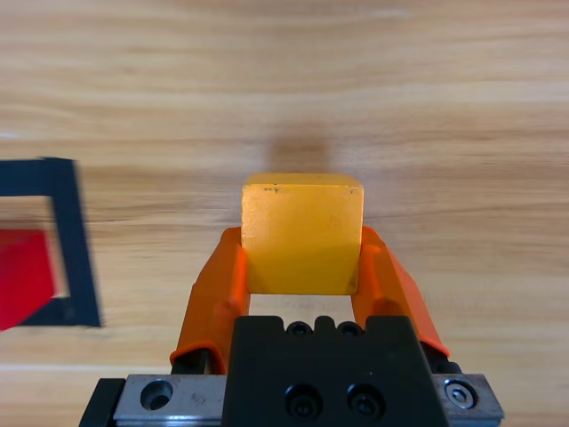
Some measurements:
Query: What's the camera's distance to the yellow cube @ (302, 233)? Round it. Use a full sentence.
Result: From the look of it, the yellow cube @ (302, 233) is 12 cm from the camera.
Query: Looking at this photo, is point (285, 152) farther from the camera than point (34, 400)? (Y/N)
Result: N
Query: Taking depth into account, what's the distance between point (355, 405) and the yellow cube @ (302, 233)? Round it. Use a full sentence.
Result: The straight-line distance between point (355, 405) and the yellow cube @ (302, 233) is 6 cm.
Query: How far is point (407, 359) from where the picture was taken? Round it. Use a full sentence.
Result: The distance from the camera to point (407, 359) is 7 cm.
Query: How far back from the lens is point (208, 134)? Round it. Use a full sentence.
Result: Along the camera's viewing axis, point (208, 134) is 18 cm out.
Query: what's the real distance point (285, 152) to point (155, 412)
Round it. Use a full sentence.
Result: The distance separating point (285, 152) and point (155, 412) is roughly 13 cm.
